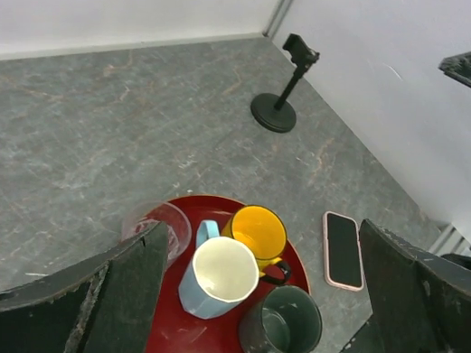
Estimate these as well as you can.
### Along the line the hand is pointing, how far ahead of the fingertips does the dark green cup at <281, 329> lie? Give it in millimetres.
approximately 82 millimetres

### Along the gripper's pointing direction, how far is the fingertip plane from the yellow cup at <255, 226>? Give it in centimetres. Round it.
approximately 22 centimetres

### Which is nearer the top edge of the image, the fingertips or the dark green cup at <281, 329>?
the fingertips

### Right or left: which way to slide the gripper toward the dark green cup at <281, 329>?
right

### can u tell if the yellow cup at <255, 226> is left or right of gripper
left

